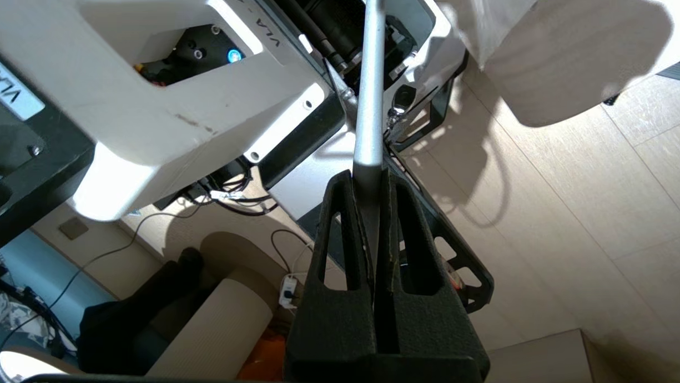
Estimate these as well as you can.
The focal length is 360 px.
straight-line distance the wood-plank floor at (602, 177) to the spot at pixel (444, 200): 0.404 m
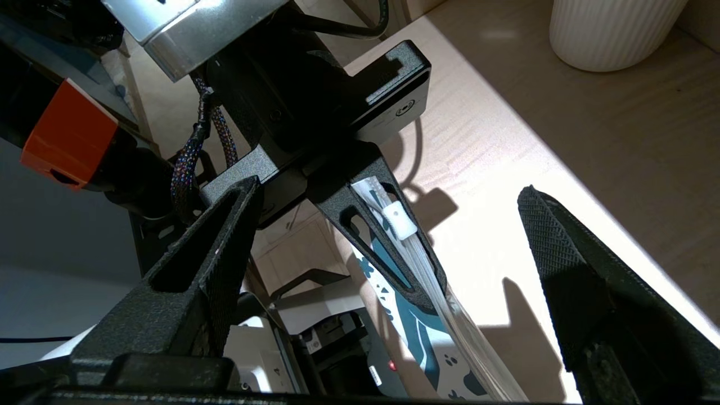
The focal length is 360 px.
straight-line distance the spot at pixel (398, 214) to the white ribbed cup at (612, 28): 0.246 m
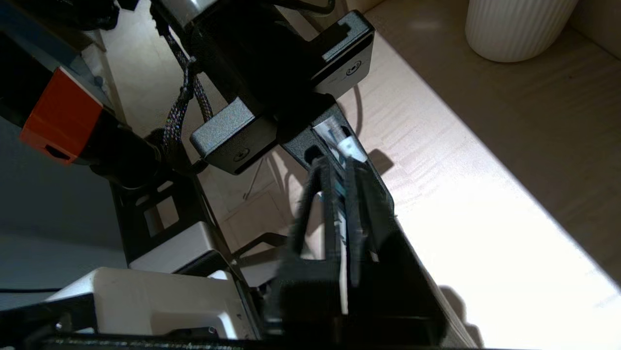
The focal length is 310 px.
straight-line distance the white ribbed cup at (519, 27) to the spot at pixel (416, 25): 0.123 m
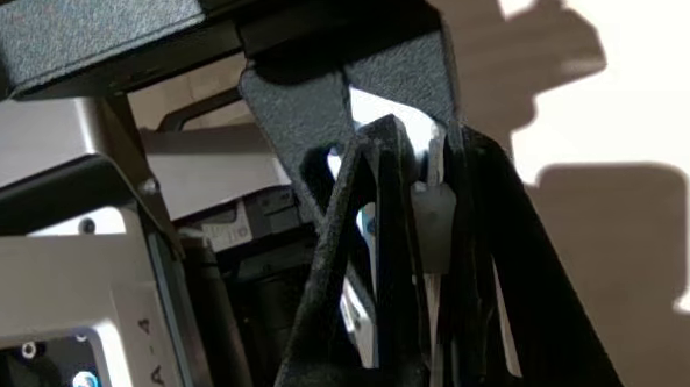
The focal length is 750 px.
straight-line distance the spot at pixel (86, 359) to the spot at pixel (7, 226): 0.097 m
